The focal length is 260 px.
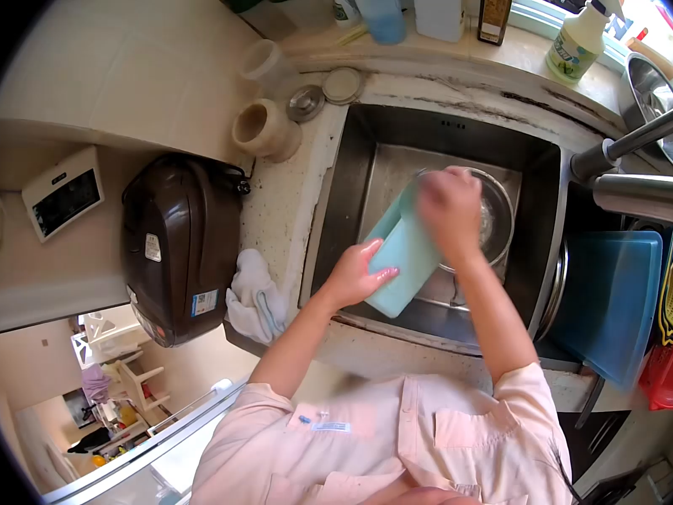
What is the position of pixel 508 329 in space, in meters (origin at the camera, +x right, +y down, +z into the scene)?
(0.222, 0.101, 0.269)

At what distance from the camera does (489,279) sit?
0.960ft

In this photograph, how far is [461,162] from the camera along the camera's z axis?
57.4 centimetres

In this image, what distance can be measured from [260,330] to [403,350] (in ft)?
0.872

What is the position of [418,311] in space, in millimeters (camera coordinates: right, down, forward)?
(206, 148, 619)

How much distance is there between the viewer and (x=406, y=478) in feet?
0.563

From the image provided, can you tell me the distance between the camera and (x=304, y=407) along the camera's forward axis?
28.6 centimetres

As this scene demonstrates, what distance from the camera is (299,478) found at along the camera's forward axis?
0.166m

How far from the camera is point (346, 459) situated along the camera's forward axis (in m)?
0.200

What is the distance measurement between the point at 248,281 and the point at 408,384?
324 mm

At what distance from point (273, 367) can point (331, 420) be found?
120mm

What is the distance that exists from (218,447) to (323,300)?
0.758 feet

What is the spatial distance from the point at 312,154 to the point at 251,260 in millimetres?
226

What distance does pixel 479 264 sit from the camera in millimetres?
299

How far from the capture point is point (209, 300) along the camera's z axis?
1.397 ft

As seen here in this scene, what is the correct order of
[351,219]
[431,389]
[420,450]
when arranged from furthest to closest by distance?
[351,219], [431,389], [420,450]

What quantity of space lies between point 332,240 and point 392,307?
19.3cm

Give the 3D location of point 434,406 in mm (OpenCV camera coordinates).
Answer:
(125, 202, 276)

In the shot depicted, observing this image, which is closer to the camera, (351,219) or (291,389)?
(291,389)

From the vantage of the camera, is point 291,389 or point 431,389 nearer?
point 431,389

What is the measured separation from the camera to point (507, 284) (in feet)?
1.716

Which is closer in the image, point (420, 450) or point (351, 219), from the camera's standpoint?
point (420, 450)

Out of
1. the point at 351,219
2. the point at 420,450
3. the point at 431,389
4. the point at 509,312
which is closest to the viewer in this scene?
the point at 420,450
